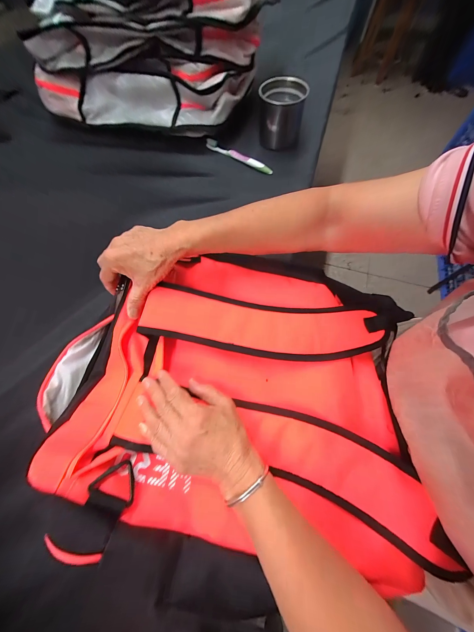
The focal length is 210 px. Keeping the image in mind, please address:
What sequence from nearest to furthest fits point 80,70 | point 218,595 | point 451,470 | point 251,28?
point 451,470 → point 218,595 → point 251,28 → point 80,70

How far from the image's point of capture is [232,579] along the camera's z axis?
0.234m

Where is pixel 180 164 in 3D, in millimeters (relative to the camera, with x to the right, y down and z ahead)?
(-127, -347, 472)

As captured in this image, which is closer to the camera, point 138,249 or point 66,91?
point 138,249

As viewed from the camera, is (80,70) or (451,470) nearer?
(451,470)

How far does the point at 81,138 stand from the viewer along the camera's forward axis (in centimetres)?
54.2

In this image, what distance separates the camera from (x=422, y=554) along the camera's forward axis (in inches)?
8.86

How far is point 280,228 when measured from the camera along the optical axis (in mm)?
276

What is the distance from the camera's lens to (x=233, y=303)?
31.9cm

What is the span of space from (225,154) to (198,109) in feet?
0.336

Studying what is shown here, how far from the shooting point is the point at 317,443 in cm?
27.5

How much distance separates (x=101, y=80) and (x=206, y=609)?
90.0 cm

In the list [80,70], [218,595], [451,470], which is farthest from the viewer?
[80,70]

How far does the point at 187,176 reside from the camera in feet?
1.557

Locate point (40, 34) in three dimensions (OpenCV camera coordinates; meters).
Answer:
(-0.388, -0.557, 0.401)

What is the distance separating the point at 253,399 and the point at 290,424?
57 millimetres

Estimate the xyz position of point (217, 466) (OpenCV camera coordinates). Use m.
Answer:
(-0.021, 0.163, 0.240)

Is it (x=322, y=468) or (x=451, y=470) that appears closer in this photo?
(x=451, y=470)

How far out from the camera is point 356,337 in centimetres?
32.3

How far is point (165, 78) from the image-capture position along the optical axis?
0.432 meters

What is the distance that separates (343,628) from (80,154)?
798mm

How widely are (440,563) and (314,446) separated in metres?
0.144

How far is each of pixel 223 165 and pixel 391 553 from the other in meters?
0.680
